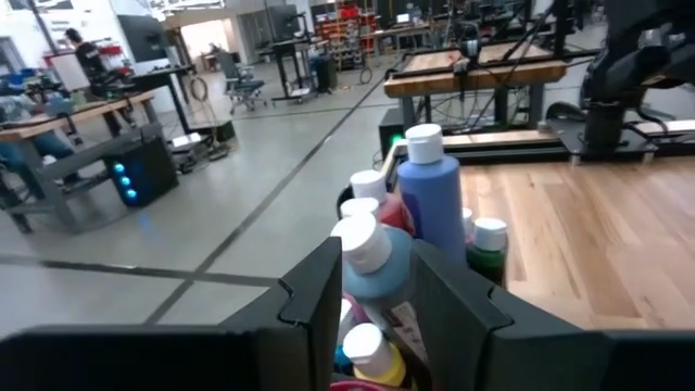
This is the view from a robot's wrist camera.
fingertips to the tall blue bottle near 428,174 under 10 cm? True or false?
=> false
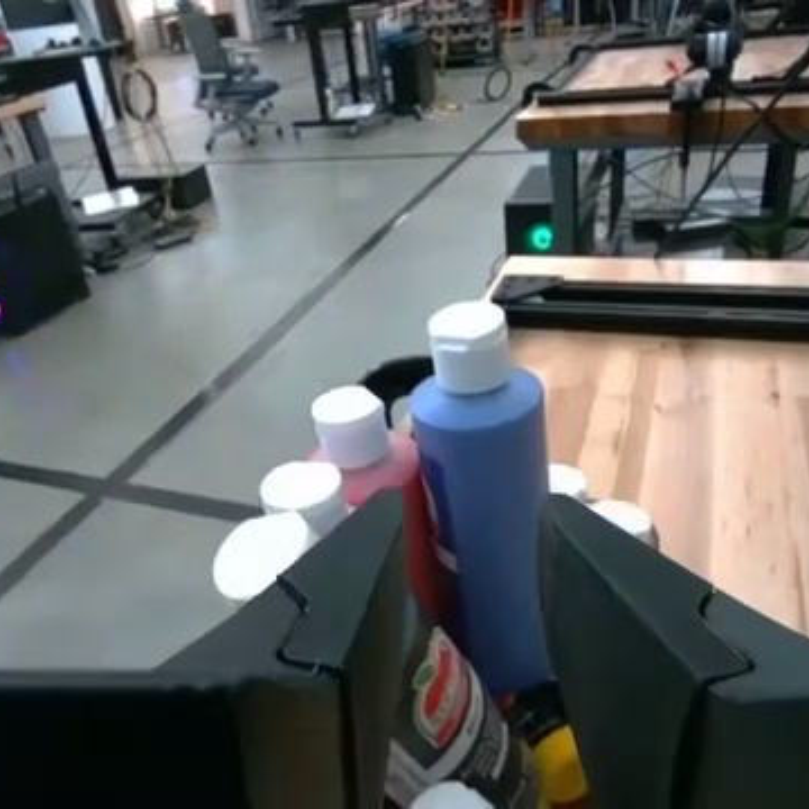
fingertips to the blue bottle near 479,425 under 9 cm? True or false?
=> false
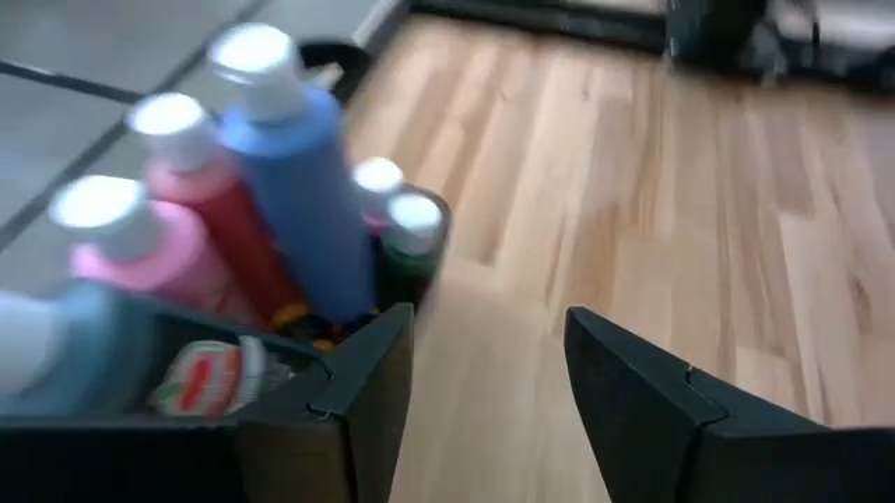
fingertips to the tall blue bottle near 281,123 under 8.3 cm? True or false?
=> false
